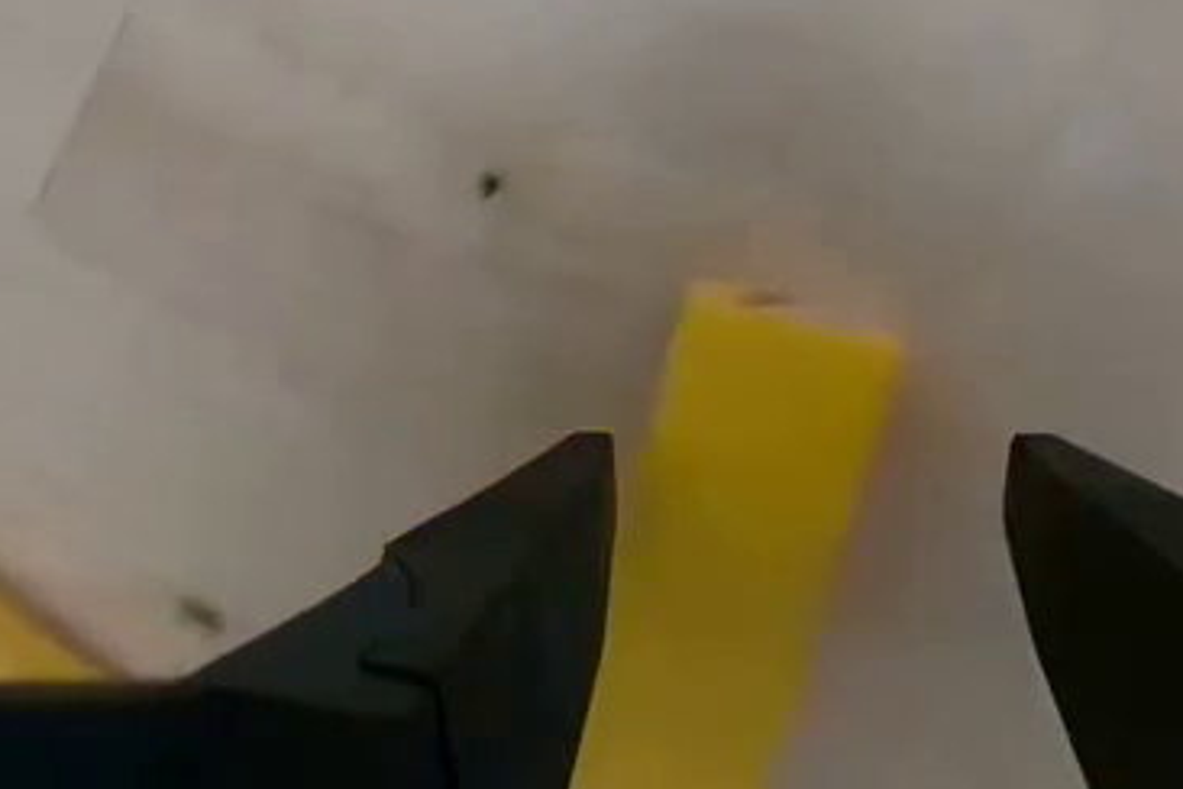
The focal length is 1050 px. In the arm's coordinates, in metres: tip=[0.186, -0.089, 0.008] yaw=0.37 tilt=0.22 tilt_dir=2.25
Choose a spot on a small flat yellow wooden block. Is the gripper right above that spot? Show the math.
Small flat yellow wooden block: at (735, 548)
Spot straight below the gripper: (824, 446)
Offset right in the picture: about -0.010 m
Offset up in the picture: about -0.011 m
Picture right, in the arm's axes = (cos(yaw), sin(yaw)) = (cos(0.37), sin(0.37)) = (0.932, 0.362)
Picture up, in the arm's axes = (-sin(yaw), cos(yaw)) = (-0.362, 0.932)
Move = offset right * picture right + offset up * picture up = -0.010 * (0.932, 0.362) + (-0.011) * (-0.362, 0.932) = (-0.005, -0.014) m
Target = tip + move = (0.186, -0.089) + (-0.005, -0.014) = (0.181, -0.103) m
Length of the move = sqrt((-0.005)^2 + (-0.014)^2) = 0.015 m
Lined up (within 0.02 m)? 0.015 < 0.02, so yes
